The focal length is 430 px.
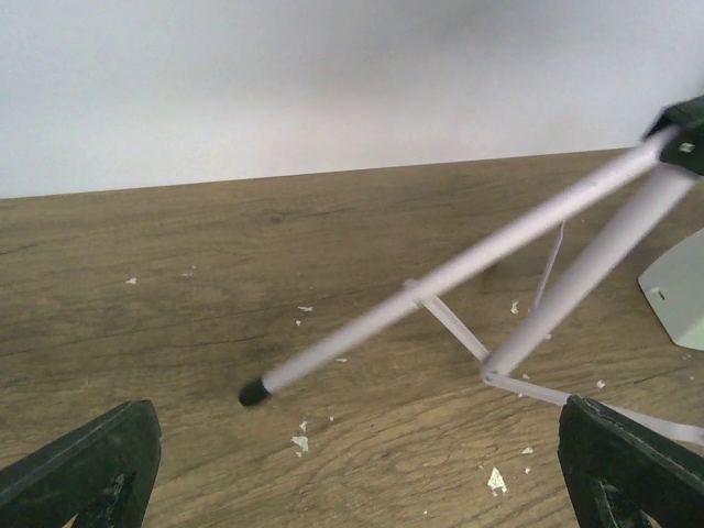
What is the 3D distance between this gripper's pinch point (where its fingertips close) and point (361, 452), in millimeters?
286

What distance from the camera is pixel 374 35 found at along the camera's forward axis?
1.673 feet

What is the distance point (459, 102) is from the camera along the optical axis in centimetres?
61.3

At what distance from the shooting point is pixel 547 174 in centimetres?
69.0

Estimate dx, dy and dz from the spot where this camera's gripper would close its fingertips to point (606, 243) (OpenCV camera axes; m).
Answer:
(0.153, -0.050, 0.168)

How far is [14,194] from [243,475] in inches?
17.75

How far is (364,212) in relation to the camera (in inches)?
22.51

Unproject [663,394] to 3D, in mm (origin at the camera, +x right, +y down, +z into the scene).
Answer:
(309, 127, 428)

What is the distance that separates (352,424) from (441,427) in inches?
3.11

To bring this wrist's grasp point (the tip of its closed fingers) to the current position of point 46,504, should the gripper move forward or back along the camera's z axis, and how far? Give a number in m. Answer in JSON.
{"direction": "back", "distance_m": 0.033}

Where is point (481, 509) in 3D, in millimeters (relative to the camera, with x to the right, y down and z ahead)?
(98, 190, 335)

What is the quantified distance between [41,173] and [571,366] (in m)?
0.637

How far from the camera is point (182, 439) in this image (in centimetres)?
34.6

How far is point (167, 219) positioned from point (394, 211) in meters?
0.287

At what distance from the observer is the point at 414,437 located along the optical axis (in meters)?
0.369

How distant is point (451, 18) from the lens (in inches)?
20.53

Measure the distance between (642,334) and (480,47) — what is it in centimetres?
40.5

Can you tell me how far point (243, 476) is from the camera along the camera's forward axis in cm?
33.2

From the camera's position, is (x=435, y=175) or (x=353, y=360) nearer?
(x=353, y=360)

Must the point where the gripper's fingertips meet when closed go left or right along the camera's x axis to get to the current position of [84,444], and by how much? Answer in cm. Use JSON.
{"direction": "left", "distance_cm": 4.6}

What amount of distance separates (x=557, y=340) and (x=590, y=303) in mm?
82

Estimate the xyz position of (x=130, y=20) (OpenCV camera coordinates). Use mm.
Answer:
(-227, -248, 427)

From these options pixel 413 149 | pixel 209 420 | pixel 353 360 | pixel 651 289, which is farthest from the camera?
pixel 413 149

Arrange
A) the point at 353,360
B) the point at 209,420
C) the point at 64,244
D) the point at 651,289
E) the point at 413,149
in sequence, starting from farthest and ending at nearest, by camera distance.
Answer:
1. the point at 413,149
2. the point at 651,289
3. the point at 64,244
4. the point at 353,360
5. the point at 209,420

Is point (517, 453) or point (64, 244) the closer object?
point (517, 453)

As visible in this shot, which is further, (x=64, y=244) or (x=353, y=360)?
(x=64, y=244)

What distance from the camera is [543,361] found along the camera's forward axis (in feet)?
1.440
